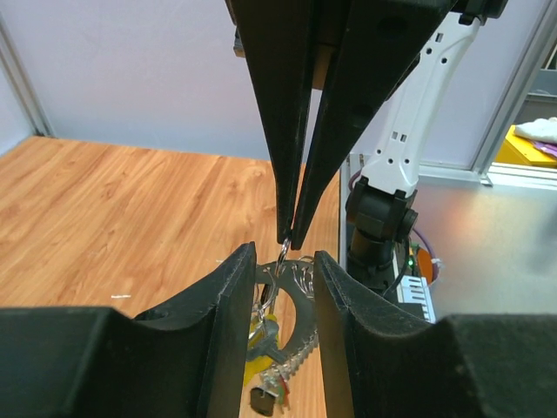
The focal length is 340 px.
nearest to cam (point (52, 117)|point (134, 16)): point (134, 16)
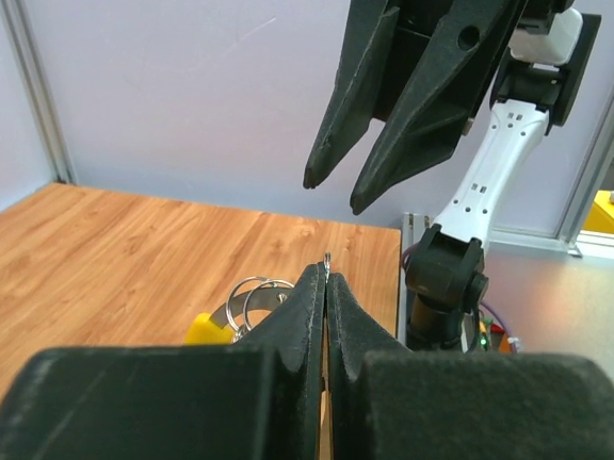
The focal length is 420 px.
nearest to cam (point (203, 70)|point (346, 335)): point (346, 335)
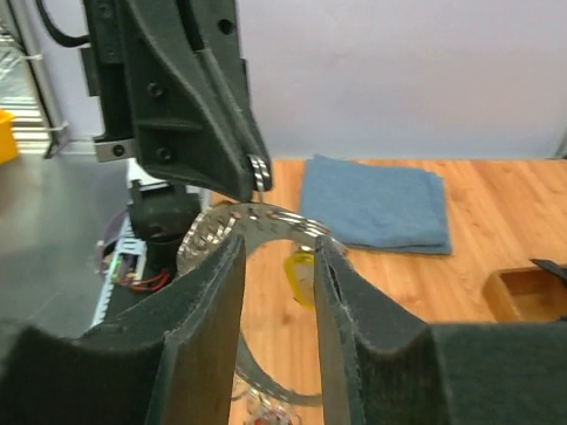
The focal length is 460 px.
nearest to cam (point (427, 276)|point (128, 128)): point (128, 128)
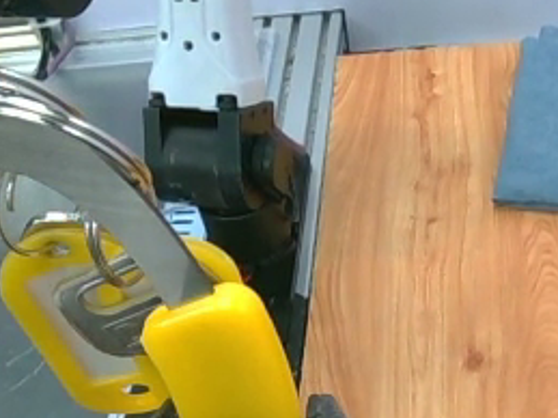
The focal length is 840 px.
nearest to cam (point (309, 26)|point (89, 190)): point (89, 190)
